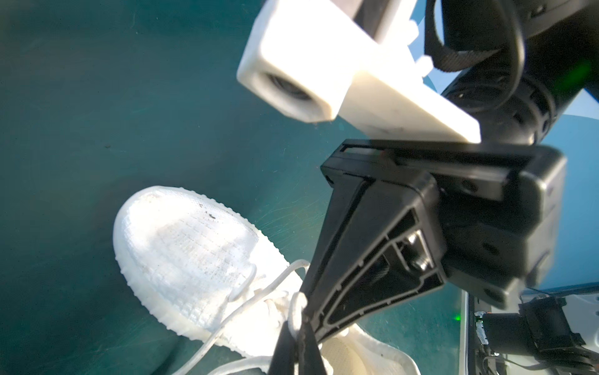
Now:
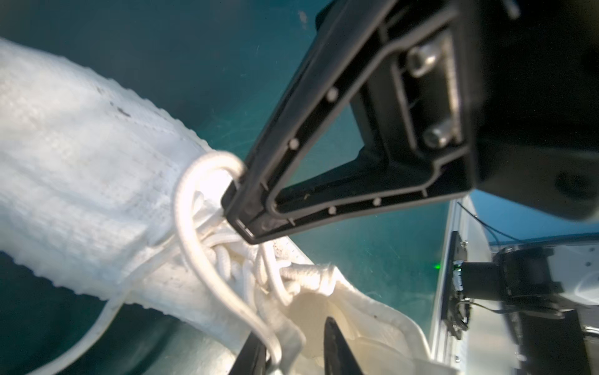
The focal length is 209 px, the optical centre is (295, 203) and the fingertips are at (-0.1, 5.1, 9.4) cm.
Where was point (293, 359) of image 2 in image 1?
out of view
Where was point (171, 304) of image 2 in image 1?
[239, 342]
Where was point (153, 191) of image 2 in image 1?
[225, 264]
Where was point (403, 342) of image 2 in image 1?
[403, 373]
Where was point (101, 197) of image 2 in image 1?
[197, 269]
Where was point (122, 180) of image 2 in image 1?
[209, 258]
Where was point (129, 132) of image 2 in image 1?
[215, 228]
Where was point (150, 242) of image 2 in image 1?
[230, 299]
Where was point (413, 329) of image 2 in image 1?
[409, 361]
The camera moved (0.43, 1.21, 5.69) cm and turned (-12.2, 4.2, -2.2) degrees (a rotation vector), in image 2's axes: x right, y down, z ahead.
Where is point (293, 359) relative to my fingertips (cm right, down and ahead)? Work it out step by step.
In image 1: out of view, so can't triangulate
Estimated depth ≈ 9.0 cm
Right of the camera ≈ -0.1 cm
Down from the camera ≈ 6.2 cm
Offset = (right, down, depth) - fingertips = (-0.1, 6.2, 9.0) - (-0.1, 5.1, 9.4) = (0.0, 1.1, -0.4) cm
Is that point where the fingertips would close? yes
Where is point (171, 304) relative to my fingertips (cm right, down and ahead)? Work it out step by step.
In image 1: (239, 342)
Lens distortion: small
With the camera's turn undone = (239, 342) rotated by (12.2, -4.2, 2.2) degrees = (225, 285)
Disparity in x = 225 - 171 = 54 px
Pixels from centre = 225 - 295 = -70 px
Depth = (focal length × move right - pixels from centre × move ahead) / disparity = (209 × 0.43 - (-70) × 5.69) / 54 = (89.87 - (-398.3)) / 54 = 488.17 / 54 = 9.0 cm
Right of the camera ≈ -5.3 cm
Down from the camera ≈ 4.0 cm
Offset = (right, down, depth) - fingertips = (-5.3, 4.0, 9.0) - (-0.1, 5.1, 9.4) = (-5.2, -1.1, -0.4) cm
Is that point where the fingertips would close? no
